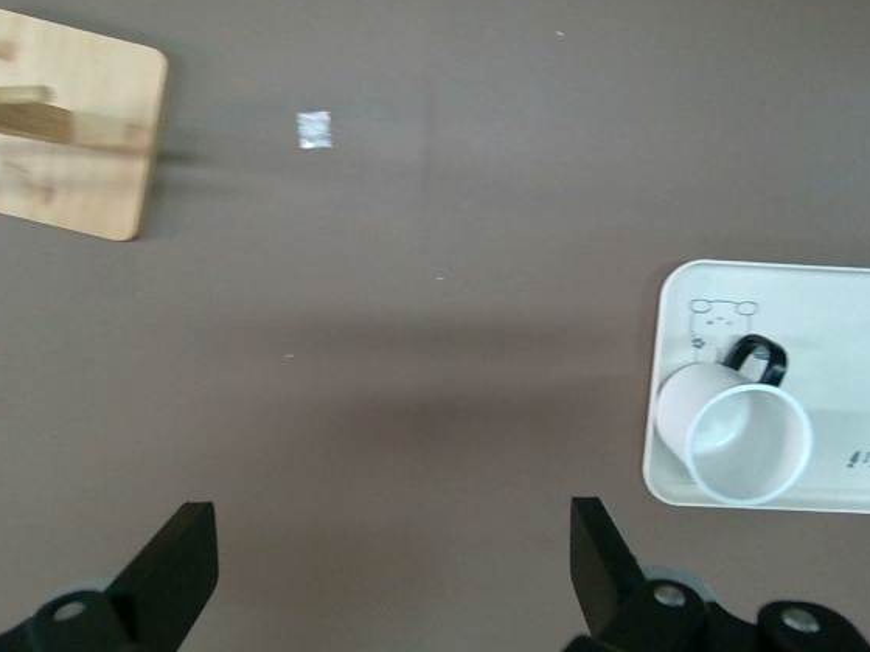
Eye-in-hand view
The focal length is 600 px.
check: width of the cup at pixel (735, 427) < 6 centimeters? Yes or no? No.
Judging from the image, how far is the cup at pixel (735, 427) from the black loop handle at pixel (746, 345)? I get 7.7 centimeters.
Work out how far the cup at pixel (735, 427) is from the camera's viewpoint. The cup at pixel (735, 427) sits about 51.7 centimeters away.
